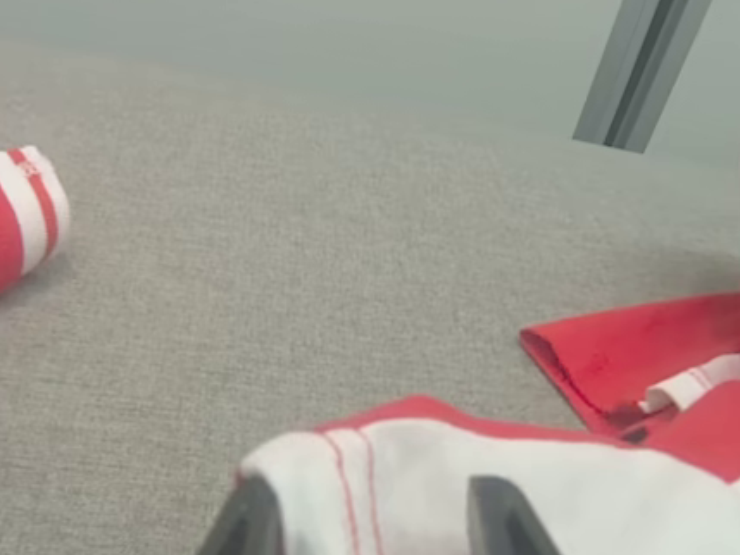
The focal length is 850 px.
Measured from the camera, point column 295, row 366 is two hundred twenty-seven millimetres away.
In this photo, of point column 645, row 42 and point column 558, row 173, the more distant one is point column 645, row 42.
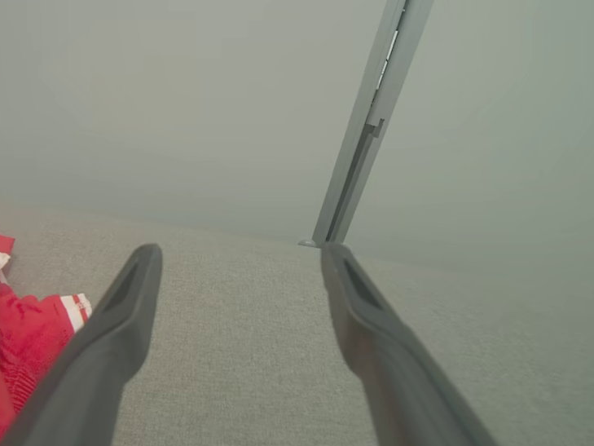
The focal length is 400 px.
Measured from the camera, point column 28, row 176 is six hundred sixty-one millimetres away.
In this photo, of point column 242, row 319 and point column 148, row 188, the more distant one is point column 148, row 188.
